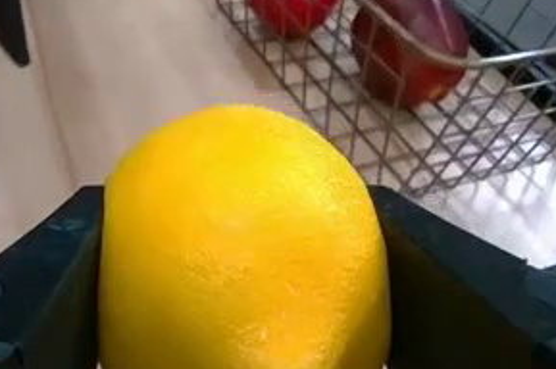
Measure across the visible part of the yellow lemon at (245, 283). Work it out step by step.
Physical span ≈ 4.0 cm
Endpoints: (101, 283), (389, 283)
Apparent span = 389 − 101 = 288 px
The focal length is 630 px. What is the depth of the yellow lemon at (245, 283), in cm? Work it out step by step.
Distance from the camera = focal length × physical span / apparent span = 630 × 4.0 / 288 = 8.8 cm
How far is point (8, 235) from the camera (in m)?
0.325
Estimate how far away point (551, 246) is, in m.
0.367
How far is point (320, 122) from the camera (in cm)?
42.8
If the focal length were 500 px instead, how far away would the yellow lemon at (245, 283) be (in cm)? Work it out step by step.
Distance from the camera = focal length × physical span / apparent span = 500 × 4.0 / 288 = 6.9 cm
